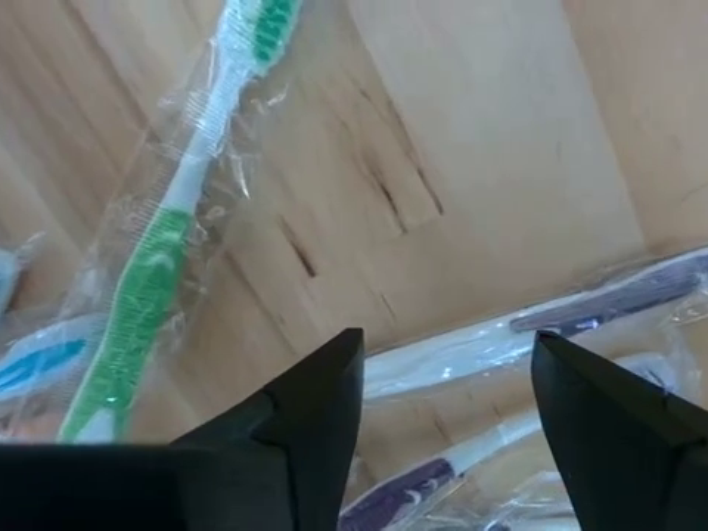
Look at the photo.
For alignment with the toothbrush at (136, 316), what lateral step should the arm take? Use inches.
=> 2.9 inches left
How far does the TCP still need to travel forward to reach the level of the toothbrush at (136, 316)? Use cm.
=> 0.6 centimetres
